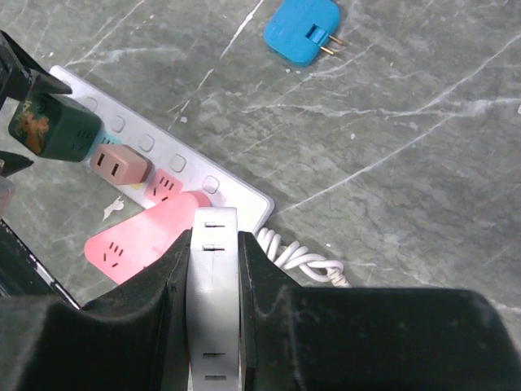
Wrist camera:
Compared with the power strip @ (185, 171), is the blue two-pin plug down or up in the picture? up
From what you can see, is the brown USB adapter too wide to fit between fingers opened to 0.1 metres? Write 1 for yes and 0 for no. 0
is the power strip left or right of the blue two-pin plug in this picture? left
